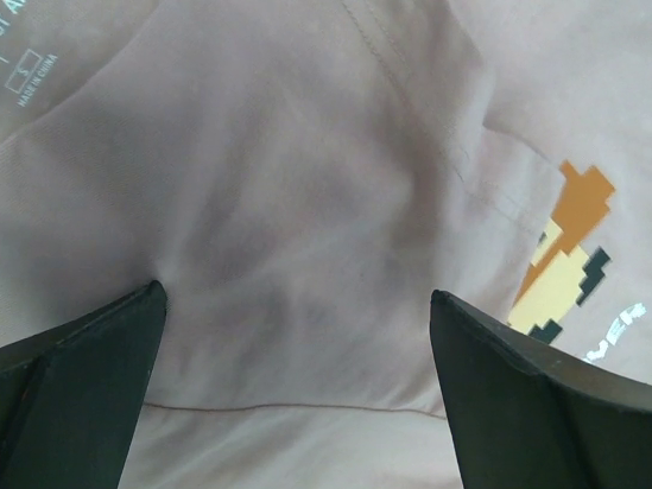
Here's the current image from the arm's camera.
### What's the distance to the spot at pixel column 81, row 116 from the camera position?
12.2 cm

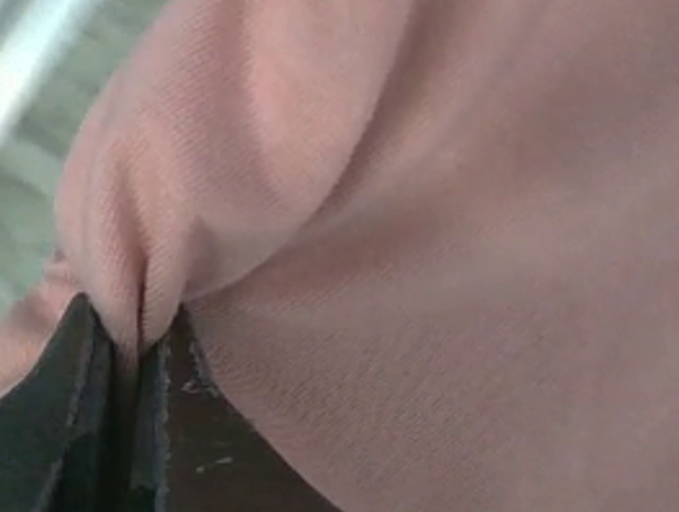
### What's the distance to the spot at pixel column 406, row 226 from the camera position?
16.4 cm

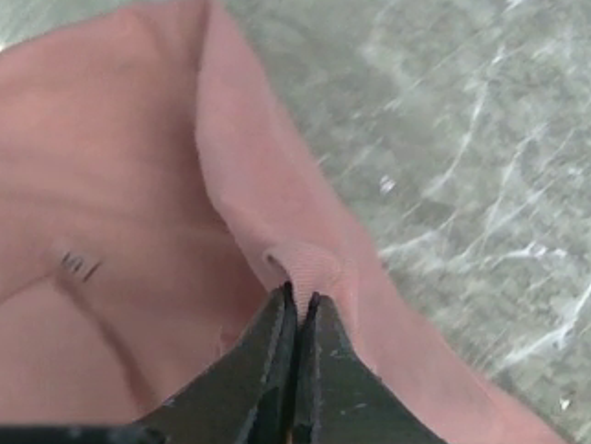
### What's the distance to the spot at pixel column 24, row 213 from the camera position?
25.9 cm

